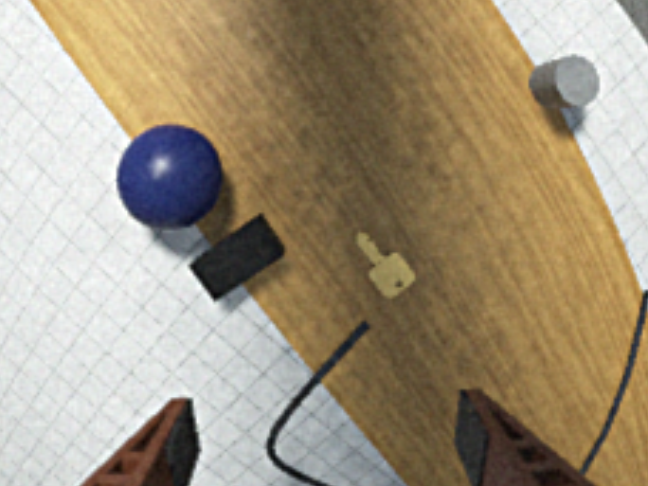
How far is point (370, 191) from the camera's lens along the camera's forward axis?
252 mm

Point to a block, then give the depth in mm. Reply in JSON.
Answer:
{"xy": [237, 257], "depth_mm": 236}

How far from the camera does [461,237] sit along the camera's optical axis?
258 millimetres

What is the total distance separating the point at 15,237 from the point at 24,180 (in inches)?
1.35

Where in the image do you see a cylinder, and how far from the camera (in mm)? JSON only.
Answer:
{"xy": [564, 83], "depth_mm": 212}

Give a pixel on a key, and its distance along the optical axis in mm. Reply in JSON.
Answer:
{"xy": [385, 268], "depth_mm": 257}

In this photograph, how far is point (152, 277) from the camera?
258 mm

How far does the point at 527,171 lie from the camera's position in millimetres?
252

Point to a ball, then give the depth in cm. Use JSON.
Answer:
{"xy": [169, 177], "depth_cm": 19.8}

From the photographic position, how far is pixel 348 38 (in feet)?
0.78

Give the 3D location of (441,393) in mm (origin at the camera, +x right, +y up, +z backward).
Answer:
(71, -89, -276)

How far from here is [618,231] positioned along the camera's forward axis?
25.9cm

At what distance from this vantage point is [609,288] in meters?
0.27

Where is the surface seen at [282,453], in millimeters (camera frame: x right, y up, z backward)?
(-26, -129, -282)

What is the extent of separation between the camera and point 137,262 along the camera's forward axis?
0.26 meters
